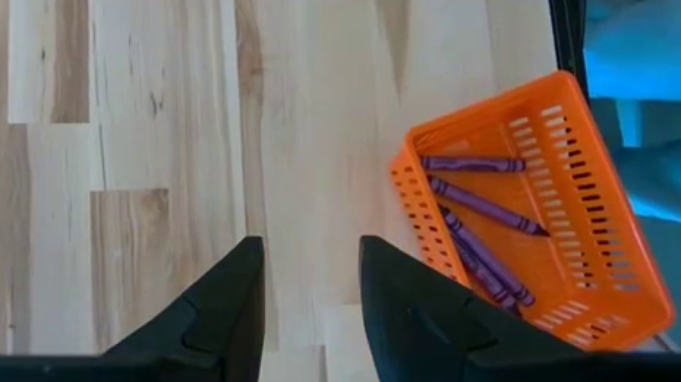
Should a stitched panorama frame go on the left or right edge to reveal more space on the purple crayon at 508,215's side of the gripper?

right

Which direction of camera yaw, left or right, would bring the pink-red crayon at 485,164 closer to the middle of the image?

right

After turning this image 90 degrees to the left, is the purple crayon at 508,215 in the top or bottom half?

top

